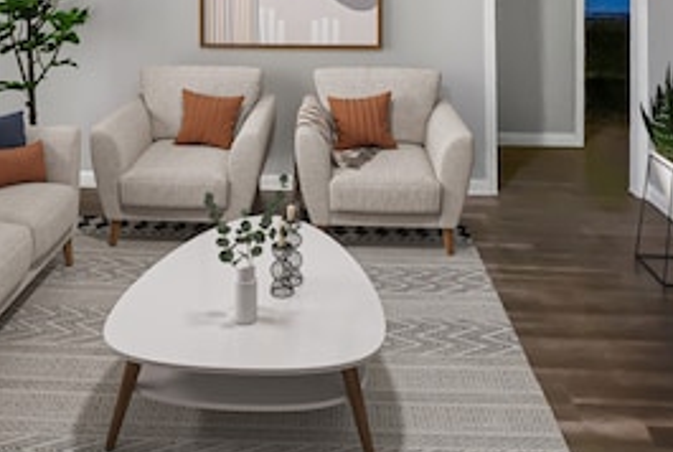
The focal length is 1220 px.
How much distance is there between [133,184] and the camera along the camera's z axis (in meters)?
6.21

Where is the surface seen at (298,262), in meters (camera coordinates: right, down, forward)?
(-0.14, 0.13, 4.33)

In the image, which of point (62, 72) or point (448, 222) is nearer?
point (448, 222)

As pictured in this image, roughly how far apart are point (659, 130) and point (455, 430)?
255cm

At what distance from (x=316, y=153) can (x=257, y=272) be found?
6.03 feet

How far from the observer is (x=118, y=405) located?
376 centimetres

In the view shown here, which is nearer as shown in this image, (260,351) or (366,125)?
(260,351)

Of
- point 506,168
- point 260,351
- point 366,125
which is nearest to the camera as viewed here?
point 260,351

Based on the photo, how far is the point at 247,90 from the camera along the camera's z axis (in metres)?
7.18

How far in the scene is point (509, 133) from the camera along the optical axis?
32.2ft

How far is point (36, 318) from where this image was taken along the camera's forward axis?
16.6 ft

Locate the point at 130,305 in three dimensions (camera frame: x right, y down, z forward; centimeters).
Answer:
(-69, 27, 408)

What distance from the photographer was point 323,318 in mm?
4023

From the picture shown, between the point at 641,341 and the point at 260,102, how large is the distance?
303 cm

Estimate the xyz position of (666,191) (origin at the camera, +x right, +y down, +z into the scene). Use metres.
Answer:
(1.86, -0.20, 6.97)

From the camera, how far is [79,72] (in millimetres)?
7739

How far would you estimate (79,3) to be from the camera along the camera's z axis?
767 centimetres

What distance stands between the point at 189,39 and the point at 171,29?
0.13m

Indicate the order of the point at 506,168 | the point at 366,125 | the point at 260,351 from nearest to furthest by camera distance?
the point at 260,351, the point at 366,125, the point at 506,168

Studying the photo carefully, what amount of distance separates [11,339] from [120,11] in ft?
11.1

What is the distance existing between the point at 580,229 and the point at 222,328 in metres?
3.36

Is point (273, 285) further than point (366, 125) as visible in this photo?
No

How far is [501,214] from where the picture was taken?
23.6 feet
